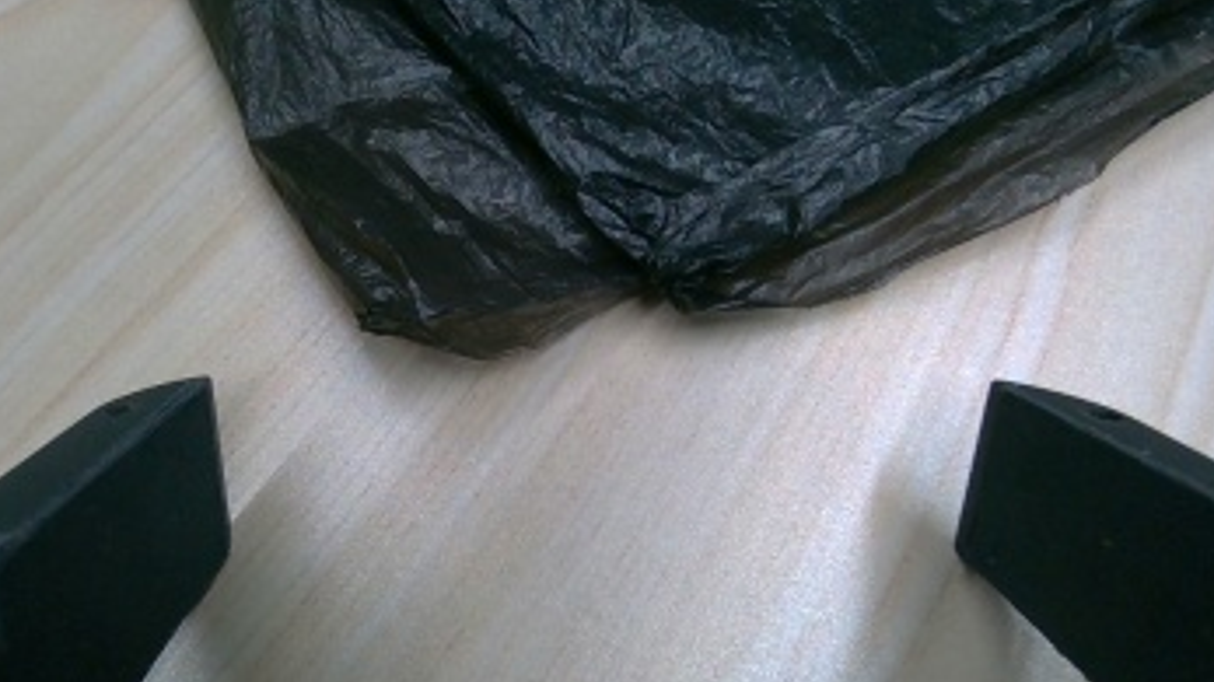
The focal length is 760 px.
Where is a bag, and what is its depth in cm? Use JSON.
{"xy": [624, 127], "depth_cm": 10.5}
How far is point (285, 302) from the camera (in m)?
0.11
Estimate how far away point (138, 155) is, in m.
0.12
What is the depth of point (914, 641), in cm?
9.1
